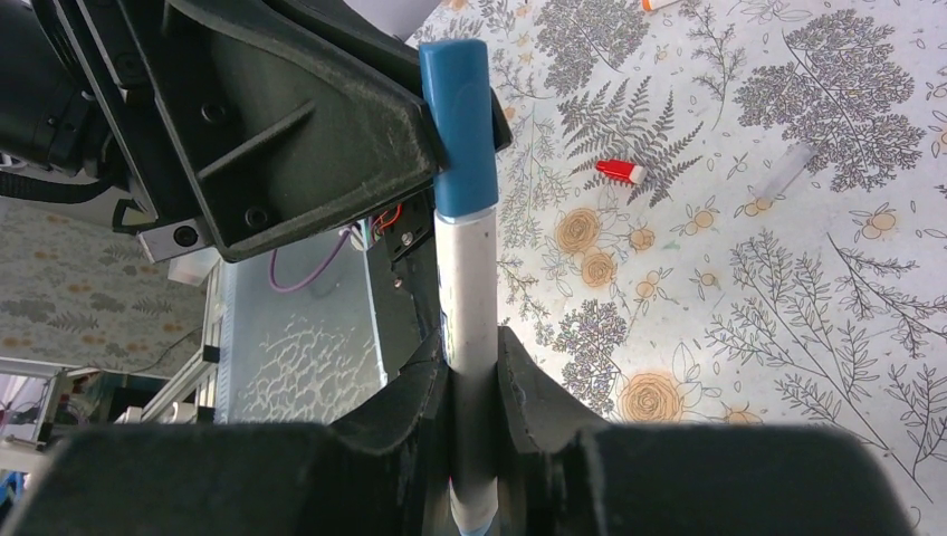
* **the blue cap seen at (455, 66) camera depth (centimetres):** 8
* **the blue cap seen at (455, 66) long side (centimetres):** 3
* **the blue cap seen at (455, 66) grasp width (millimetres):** 10
